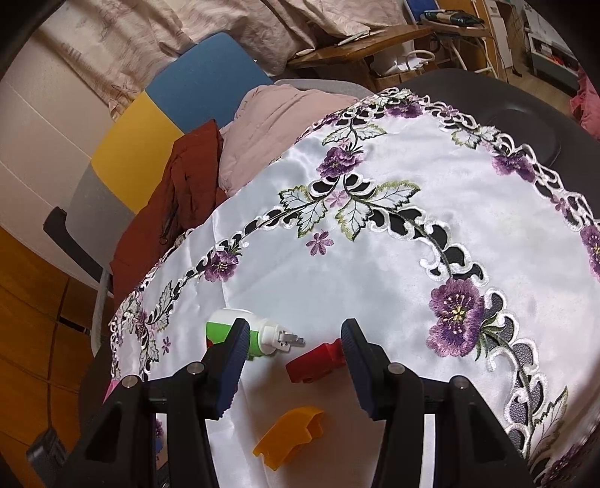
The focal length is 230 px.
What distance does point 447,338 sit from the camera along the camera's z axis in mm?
135

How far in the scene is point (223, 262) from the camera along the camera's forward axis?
305 mm

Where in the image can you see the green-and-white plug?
[263,336]

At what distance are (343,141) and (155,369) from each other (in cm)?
44.5

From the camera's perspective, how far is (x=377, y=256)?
19.9cm

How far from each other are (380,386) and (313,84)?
0.717 metres

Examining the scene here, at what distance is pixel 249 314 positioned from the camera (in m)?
0.194

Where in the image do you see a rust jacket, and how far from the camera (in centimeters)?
(180, 210), 54.4 centimeters

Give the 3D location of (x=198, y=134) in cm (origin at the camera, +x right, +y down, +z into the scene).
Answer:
(-28.0, -37.3, 55.6)

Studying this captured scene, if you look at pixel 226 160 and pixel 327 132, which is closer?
pixel 327 132

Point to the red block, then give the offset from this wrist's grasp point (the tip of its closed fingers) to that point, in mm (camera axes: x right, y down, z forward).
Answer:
[317,362], offset (15, 35, 24)

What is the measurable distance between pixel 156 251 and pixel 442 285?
2.172ft

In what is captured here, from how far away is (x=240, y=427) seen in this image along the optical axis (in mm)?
179

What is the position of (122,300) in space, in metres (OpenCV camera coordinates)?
(-0.672, 0.147, 0.703)

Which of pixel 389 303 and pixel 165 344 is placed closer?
pixel 389 303

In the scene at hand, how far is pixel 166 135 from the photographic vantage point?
653 mm

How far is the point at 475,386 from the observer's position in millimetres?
107

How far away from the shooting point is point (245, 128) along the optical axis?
0.488 meters

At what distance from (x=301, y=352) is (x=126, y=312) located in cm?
44.5

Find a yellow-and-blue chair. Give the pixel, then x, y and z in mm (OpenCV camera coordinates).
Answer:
(158, 113), at (-499, -543, 598)

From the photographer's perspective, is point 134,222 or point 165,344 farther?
point 134,222
